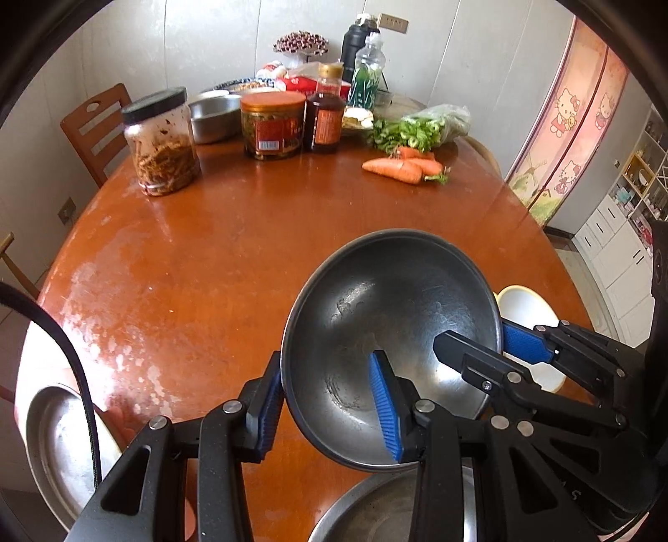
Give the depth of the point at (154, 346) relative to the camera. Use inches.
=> 7.0 in
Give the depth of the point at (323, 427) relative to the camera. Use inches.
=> 4.2 in
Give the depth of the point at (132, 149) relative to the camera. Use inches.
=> 8.6 in
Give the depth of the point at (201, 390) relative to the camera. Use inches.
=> 6.6 in
